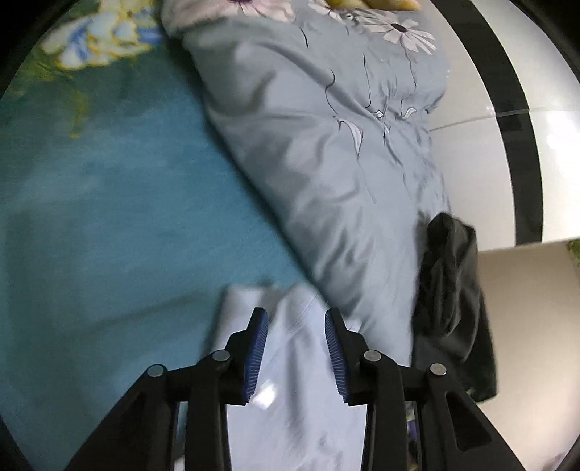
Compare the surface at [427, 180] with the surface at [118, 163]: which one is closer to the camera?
surface at [118, 163]
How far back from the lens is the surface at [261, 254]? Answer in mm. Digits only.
187
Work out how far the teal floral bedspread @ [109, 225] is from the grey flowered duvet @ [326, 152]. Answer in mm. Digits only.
169
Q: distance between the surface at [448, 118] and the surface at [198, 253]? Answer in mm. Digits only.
1561
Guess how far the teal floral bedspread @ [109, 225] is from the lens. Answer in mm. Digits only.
106
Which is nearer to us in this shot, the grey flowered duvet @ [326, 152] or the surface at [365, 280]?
grey flowered duvet @ [326, 152]
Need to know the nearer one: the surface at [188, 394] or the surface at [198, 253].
surface at [188, 394]
